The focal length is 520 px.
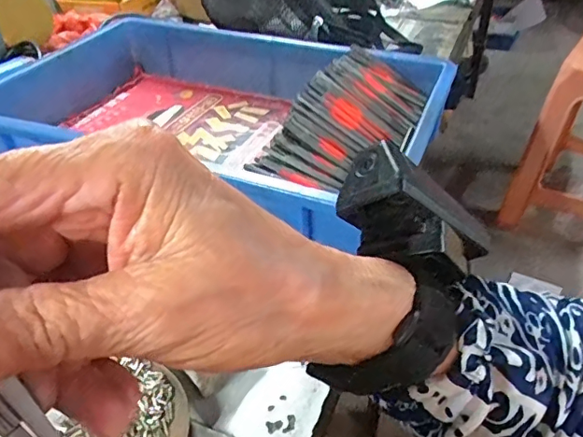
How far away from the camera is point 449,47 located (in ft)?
2.67

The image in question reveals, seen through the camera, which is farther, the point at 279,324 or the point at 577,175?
the point at 577,175

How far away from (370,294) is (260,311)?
0.04 m

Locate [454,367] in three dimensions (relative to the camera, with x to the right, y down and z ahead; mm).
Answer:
(65, 60, 206)

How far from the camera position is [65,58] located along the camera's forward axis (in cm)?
60.2

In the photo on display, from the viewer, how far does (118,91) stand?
690 millimetres

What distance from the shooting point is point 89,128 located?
622 mm

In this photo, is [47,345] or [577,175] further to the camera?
[577,175]

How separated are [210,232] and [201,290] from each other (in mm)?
15

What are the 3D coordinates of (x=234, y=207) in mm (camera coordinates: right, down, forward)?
(-16, -3, 145)

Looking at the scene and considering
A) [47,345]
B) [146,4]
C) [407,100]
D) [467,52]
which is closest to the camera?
[47,345]

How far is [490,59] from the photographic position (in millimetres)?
2287

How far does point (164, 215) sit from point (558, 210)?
1414 millimetres

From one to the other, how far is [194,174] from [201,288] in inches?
1.24

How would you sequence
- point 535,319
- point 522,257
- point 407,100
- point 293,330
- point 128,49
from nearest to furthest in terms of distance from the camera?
point 293,330 < point 535,319 < point 407,100 < point 128,49 < point 522,257

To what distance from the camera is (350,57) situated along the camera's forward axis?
0.57m

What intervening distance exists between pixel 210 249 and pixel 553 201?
1.39 m

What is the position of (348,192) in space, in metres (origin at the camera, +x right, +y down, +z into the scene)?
(0.023, -0.010, 0.212)

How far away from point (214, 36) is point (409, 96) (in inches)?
9.98

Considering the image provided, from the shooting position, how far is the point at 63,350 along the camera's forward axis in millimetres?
126

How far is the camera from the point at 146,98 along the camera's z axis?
26.78 inches

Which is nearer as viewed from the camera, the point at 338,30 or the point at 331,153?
the point at 331,153

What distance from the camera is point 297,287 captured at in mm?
146
